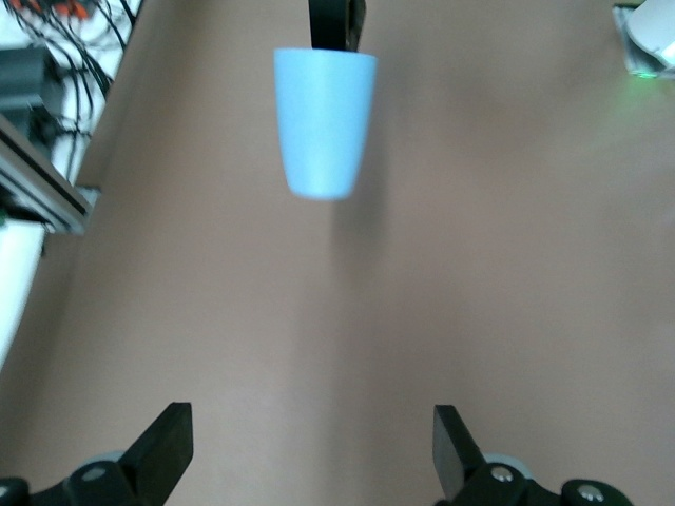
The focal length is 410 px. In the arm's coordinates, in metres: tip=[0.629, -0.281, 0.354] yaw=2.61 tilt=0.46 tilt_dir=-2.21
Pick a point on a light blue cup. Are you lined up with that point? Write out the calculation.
Light blue cup: at (324, 86)
Spot straight below the gripper: (319, 413)
Error right in the image ≈ 0.004 m
Error up in the image ≈ 0.171 m
Image right, in the arm's axes = (cos(yaw), sin(yaw)) = (cos(2.61), sin(2.61)) = (-0.862, 0.507)
Image up, in the arm's axes = (-sin(yaw), cos(yaw)) = (-0.507, -0.862)
Move = error right × image right + error up × image up = 0.004 × (-0.862, 0.507) + 0.171 × (-0.507, -0.862) = (-0.090, -0.145) m
New position = tip + move = (0.629, -0.281) + (-0.090, -0.145) = (0.539, -0.426) m
Distance to move = √((-0.090)² + (-0.145)²) = 0.171 m
Lined up (within 0.02 m)? 0.171 ≥ 0.02, so no
